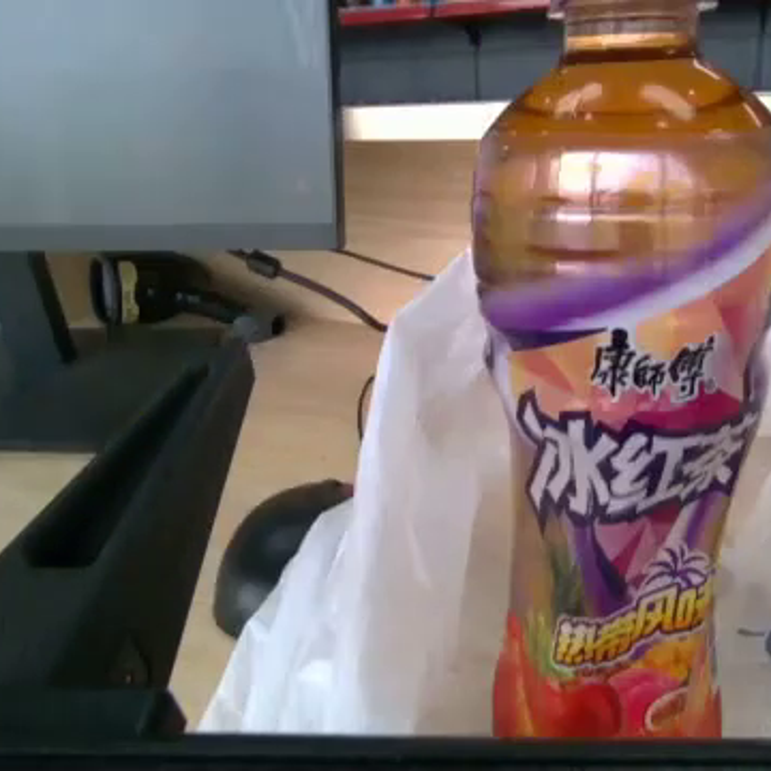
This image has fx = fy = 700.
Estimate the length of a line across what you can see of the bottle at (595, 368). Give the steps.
Real size ≈ 4.6 cm
Opposite edges: (491, 368), (763, 368)
Apparent size = 763 − 491 = 272 px
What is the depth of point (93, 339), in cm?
53.2
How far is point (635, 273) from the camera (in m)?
0.102
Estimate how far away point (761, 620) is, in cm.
25.0
